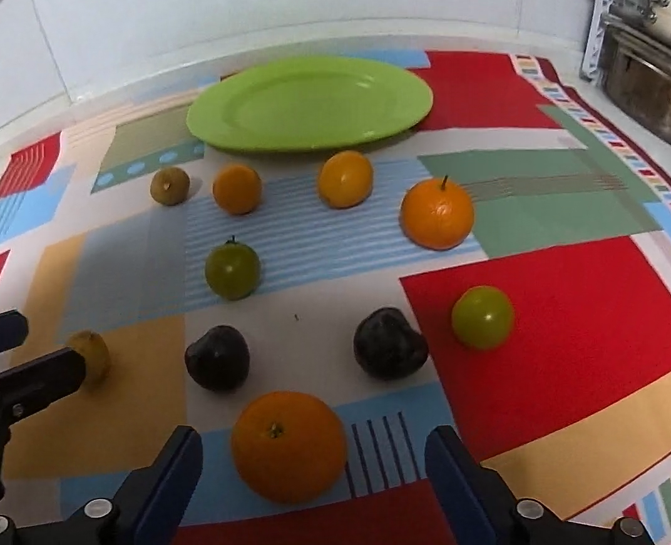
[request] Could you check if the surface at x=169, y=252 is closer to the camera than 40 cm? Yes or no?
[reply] Yes.
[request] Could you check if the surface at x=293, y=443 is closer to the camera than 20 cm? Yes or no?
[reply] Yes.
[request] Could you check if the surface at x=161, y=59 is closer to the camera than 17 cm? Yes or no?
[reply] No.
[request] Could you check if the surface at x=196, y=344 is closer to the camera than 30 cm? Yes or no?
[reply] Yes.
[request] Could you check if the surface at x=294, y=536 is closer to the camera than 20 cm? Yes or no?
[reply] Yes.
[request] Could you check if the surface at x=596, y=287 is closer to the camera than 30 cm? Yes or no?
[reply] Yes.
